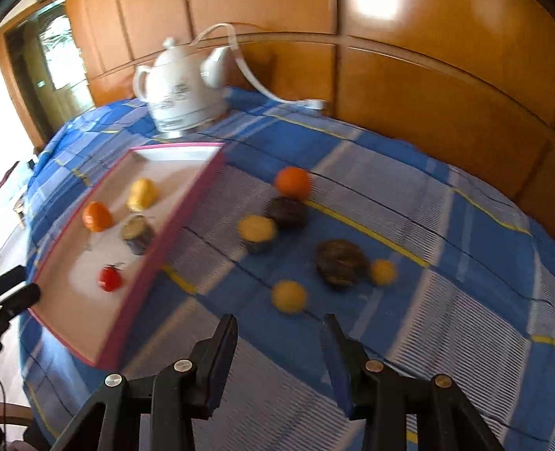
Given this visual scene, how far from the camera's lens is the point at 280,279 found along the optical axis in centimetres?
21.3

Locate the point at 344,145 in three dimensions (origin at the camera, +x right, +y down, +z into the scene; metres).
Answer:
(0.103, -0.126, 0.349)

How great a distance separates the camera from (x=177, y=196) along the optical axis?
11.28 inches

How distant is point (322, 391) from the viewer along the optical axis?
0.148m

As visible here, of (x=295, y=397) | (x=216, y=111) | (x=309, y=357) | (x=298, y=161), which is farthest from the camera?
(x=216, y=111)

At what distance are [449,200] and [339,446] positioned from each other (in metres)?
0.316

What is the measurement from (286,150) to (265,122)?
0.352ft

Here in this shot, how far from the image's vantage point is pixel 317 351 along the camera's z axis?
0.557 ft

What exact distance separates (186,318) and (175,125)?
0.359 m

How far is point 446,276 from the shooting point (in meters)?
0.202

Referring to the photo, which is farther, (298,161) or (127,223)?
(298,161)

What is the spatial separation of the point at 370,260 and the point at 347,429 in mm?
156

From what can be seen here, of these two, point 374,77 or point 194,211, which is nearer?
point 194,211

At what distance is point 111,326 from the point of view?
150 millimetres

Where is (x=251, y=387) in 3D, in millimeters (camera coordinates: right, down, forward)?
(-20, 122, 152)

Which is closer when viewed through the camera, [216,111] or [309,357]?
[309,357]

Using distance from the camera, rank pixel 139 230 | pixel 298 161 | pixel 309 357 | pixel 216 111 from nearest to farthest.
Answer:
pixel 309 357, pixel 139 230, pixel 298 161, pixel 216 111

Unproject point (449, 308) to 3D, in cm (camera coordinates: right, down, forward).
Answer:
(17.0, 7.5, 18.1)

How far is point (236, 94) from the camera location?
0.520m

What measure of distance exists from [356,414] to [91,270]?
30.3cm

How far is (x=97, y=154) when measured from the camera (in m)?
0.420

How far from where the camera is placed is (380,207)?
26.5 centimetres

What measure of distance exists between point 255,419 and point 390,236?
0.217 meters
